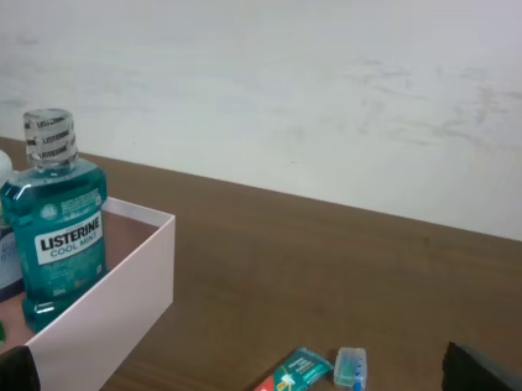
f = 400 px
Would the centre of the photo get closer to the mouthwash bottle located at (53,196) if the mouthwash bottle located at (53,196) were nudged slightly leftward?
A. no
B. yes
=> A
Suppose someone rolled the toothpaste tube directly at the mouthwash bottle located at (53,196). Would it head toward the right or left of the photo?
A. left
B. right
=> A
